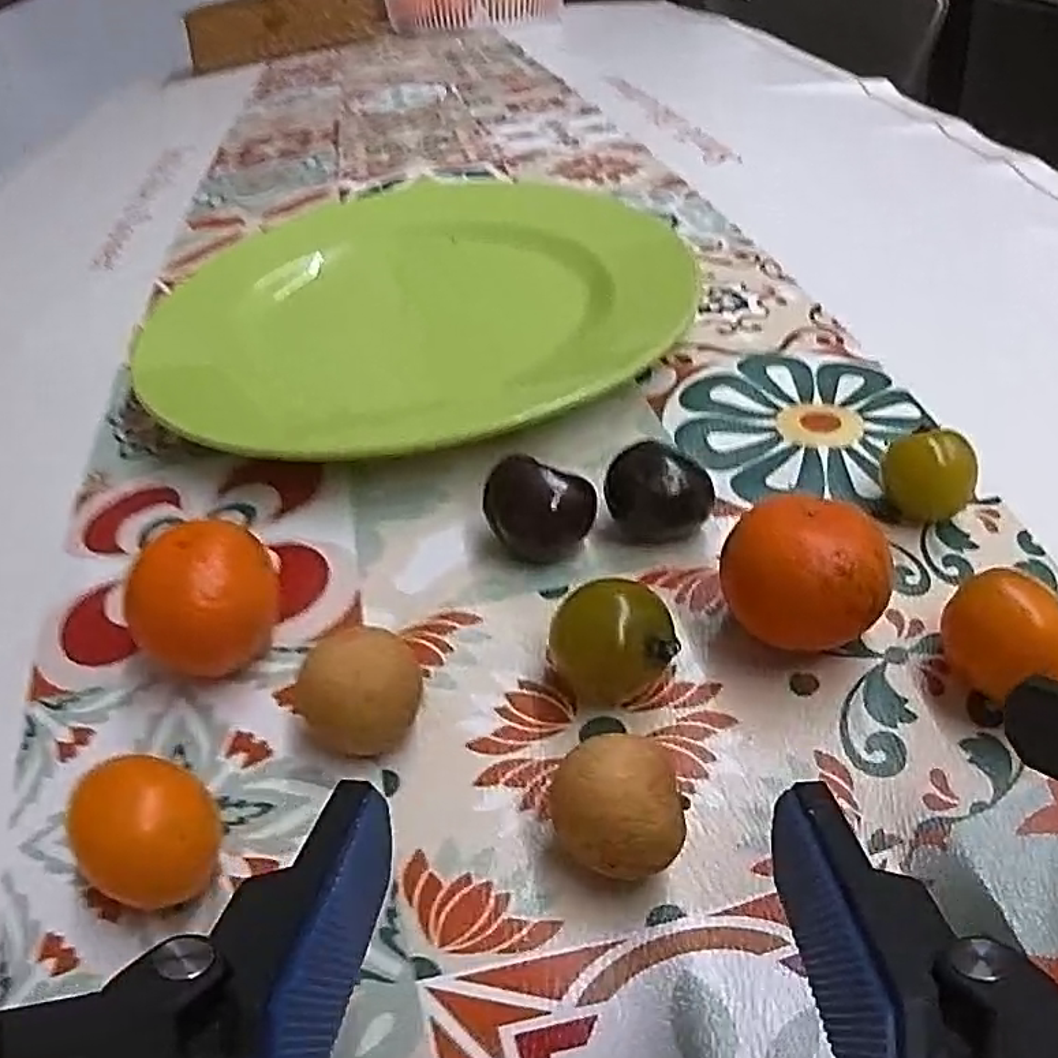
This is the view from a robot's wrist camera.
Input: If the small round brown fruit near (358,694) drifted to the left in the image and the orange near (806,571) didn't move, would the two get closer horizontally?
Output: no
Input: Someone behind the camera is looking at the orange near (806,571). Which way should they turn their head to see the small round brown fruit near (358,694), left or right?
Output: left
